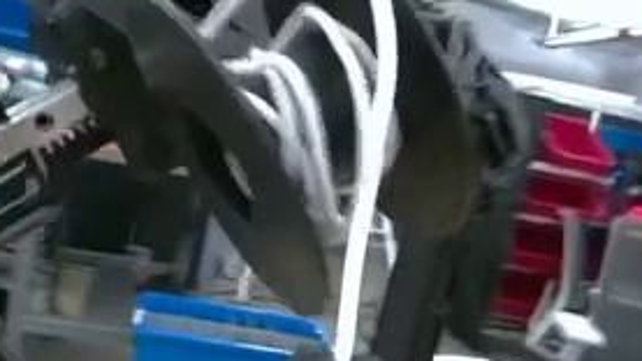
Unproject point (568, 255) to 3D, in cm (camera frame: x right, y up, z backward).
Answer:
(116.1, -36.3, -360.4)

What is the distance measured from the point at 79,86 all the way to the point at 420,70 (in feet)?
0.44

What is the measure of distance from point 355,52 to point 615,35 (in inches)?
211.28

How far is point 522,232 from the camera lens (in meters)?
4.28

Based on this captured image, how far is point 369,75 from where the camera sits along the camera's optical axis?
138 mm

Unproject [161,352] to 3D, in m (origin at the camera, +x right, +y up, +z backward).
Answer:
(-0.412, -0.442, -1.867)

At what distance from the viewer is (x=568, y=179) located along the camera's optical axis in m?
4.35

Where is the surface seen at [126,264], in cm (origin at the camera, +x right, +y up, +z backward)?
(-82.5, -35.8, -310.0)

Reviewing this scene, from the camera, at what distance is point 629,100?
16.579 feet

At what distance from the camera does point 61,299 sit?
106.02 inches

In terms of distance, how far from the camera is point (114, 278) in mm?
3062

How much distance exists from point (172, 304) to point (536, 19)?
3733 mm

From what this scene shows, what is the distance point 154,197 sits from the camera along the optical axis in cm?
312.5

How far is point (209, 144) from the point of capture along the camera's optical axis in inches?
6.00

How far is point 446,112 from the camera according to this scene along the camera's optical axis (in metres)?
0.14
